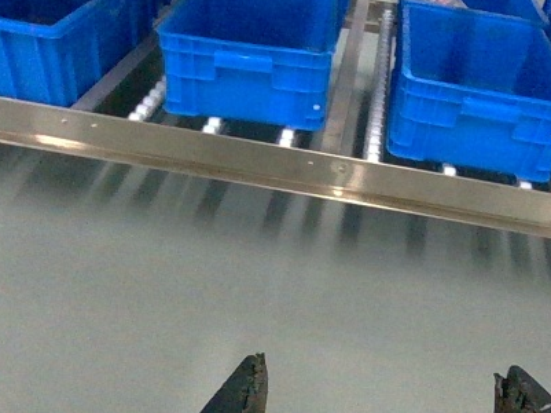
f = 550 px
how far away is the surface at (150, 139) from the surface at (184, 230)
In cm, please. Approximately 35 centimeters.
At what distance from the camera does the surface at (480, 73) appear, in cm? Approximately 134 centimeters.
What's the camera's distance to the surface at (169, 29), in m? Approximately 1.06 meters.
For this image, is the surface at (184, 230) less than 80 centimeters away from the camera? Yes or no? No.
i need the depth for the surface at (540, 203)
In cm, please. Approximately 98 centimeters.
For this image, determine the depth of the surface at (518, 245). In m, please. Approximately 1.36 meters.
